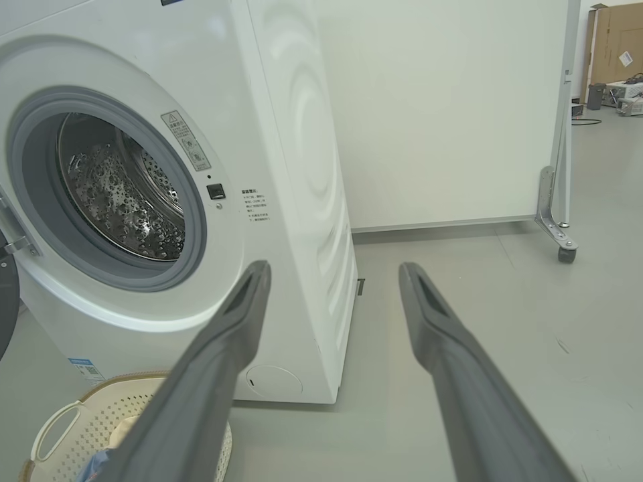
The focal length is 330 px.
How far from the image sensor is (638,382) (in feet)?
1.840

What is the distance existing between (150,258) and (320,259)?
31.9 centimetres

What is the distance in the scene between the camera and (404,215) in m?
1.038

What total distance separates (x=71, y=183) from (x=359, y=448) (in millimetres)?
689

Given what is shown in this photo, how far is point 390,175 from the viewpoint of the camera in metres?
0.982

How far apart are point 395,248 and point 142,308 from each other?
0.774 metres

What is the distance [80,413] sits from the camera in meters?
0.561

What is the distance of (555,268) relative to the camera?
0.868m

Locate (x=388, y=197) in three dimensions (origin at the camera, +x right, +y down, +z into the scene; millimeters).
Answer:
(201, -134, 1017)

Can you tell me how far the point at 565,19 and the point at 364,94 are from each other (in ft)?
1.608

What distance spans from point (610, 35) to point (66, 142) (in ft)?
10.159

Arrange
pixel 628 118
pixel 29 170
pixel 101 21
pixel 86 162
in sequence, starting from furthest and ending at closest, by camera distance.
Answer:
pixel 628 118
pixel 86 162
pixel 29 170
pixel 101 21

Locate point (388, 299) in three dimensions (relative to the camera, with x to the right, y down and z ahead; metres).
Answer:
(0.175, 0.155, 0.878)

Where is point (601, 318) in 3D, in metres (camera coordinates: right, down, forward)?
(0.599, 0.166, 0.698)

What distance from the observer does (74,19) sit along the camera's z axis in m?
0.346

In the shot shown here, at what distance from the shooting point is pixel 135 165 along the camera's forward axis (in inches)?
29.86

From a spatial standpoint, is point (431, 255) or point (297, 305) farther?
point (431, 255)

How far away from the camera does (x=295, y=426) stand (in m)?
0.607

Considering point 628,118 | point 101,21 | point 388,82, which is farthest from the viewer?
point 628,118

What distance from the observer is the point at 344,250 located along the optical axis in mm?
792

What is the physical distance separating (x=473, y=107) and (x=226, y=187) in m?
0.741

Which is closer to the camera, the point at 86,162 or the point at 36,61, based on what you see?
the point at 36,61

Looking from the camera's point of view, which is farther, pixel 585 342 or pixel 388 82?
pixel 388 82
